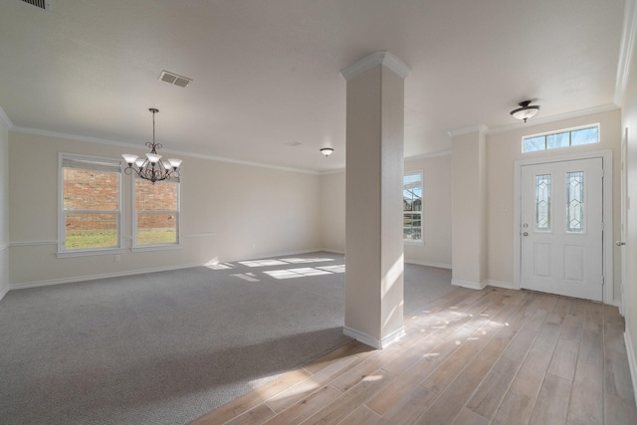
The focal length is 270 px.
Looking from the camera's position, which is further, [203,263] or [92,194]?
[203,263]

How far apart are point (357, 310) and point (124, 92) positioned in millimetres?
3700

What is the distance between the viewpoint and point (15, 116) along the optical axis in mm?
4066

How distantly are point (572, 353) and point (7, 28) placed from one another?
5509mm

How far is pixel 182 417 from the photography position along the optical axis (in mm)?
1700

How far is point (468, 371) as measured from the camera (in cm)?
217

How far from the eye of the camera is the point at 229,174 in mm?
7117

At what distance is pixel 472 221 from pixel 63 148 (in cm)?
744

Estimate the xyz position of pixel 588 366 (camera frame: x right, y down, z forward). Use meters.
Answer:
(2.26, 1.29, 2.24)

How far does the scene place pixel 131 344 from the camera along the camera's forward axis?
2652mm

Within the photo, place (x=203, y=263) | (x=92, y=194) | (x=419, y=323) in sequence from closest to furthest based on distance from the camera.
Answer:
(x=419, y=323) < (x=92, y=194) < (x=203, y=263)

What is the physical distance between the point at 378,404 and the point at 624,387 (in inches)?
73.2

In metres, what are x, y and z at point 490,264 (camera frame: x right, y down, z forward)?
(3.03, 0.91, 4.71)

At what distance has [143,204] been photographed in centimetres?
580

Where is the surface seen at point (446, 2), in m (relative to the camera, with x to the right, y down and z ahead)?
(0.90, -1.48, 1.88)

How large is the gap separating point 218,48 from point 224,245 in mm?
5418

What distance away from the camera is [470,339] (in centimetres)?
270

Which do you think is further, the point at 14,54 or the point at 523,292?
the point at 523,292

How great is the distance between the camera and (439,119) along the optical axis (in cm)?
423

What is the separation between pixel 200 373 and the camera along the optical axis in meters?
2.18

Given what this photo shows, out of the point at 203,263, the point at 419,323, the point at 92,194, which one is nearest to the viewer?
the point at 419,323

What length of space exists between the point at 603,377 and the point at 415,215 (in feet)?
17.1

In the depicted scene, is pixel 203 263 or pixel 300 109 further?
pixel 203 263
